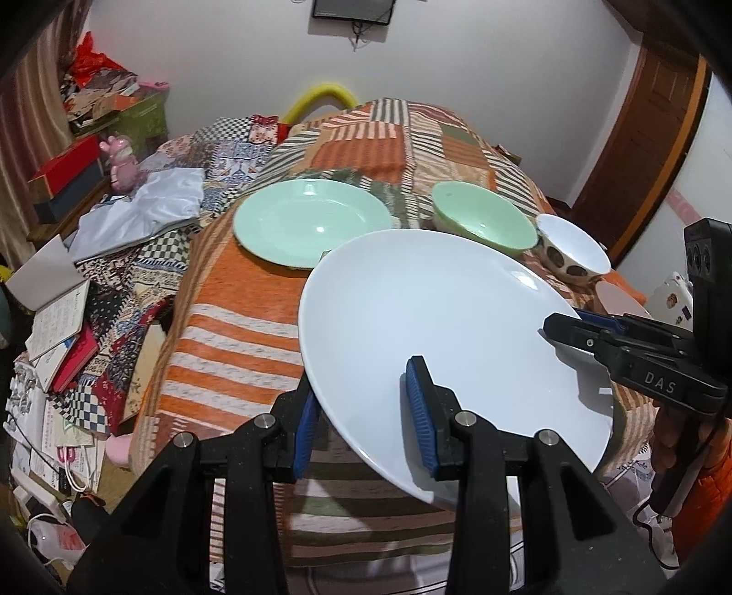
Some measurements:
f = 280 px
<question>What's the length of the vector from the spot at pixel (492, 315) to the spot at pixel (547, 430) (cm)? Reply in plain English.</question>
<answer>distance from the spot at pixel (492, 315) to the spot at pixel (547, 430) is roughly 11.4 centimeters</answer>
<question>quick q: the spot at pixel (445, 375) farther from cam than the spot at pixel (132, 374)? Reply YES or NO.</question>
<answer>NO</answer>
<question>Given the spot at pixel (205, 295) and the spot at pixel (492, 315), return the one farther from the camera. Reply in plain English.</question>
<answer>For the spot at pixel (205, 295) versus the spot at pixel (492, 315), the deeper object is the spot at pixel (205, 295).</answer>
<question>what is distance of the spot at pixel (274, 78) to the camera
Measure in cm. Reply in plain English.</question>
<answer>The photo places the spot at pixel (274, 78) at a depth of 113.5 centimeters.</answer>
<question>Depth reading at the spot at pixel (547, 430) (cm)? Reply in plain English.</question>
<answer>The z-distance from the camera to the spot at pixel (547, 430) is 6.5 centimeters.</answer>
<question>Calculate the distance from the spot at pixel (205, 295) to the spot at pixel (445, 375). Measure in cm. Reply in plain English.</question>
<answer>Straight-line distance, the spot at pixel (205, 295) to the spot at pixel (445, 375): 20.6 centimeters.</answer>
